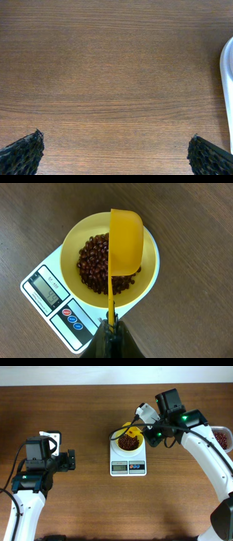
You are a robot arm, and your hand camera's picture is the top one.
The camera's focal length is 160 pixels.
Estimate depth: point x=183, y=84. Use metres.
0.275 metres or so.
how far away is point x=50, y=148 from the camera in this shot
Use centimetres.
Point x=50, y=148 sits about 25.5 centimetres away.
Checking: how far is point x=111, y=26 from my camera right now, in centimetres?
Approximately 30.7 centimetres.
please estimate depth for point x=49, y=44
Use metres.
About 0.301 metres.
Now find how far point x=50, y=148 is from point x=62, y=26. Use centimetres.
I get 22.6 centimetres.
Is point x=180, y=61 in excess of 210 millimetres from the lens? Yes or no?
yes
